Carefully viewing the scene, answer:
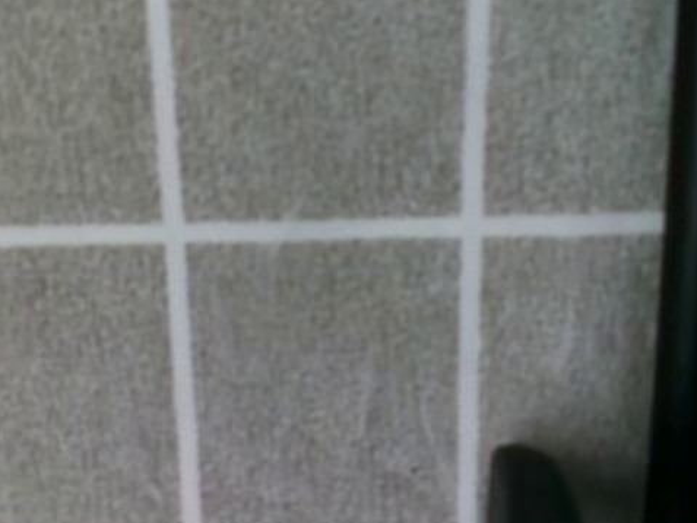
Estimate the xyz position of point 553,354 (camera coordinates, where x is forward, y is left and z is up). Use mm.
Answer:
(120, -27, -12)

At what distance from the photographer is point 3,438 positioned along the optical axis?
4.81 inches

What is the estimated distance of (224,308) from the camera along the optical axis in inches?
4.65

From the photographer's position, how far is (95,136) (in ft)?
0.368

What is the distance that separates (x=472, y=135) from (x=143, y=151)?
4.2 centimetres

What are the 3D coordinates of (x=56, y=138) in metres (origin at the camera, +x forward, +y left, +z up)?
(0.112, 0.037, 0.016)

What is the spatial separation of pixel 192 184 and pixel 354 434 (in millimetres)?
41

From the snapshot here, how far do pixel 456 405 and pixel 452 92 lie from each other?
1.65 inches

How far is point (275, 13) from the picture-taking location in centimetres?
10.9

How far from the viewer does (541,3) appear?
0.359 ft

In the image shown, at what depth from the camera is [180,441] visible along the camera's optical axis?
12.3 cm

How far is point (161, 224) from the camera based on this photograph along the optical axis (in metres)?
0.115

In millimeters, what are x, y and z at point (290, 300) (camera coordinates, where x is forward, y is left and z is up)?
(118, 8, -5)

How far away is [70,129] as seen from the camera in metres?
0.112

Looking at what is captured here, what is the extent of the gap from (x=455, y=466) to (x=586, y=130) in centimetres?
4.8

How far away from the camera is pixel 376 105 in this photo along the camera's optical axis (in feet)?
0.367

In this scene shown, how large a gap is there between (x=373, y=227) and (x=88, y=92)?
40 millimetres

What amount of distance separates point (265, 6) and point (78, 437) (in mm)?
64
